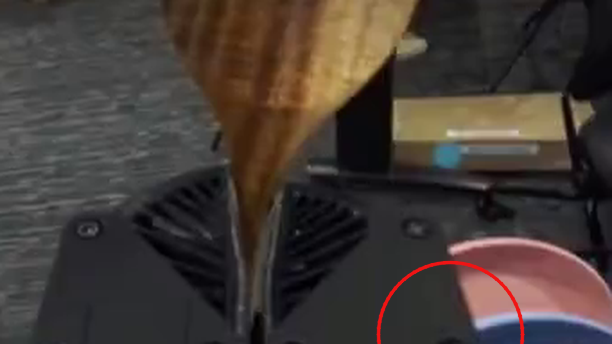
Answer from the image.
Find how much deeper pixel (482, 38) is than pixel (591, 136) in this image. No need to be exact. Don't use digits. one hundred twenty-seven centimetres
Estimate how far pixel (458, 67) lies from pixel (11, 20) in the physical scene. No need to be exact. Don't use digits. one hundred ninety-nine centimetres
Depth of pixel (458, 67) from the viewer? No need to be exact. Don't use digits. two hundred sixty-four centimetres
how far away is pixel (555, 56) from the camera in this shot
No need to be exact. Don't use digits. two hundred sixty-seven centimetres
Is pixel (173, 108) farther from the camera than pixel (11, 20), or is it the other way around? pixel (11, 20)
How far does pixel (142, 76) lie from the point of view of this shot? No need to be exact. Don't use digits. two hundred fifty-one centimetres
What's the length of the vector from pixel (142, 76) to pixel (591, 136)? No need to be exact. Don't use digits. one hundred sixty-four centimetres
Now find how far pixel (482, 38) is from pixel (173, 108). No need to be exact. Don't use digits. one hundred thirty-three centimetres
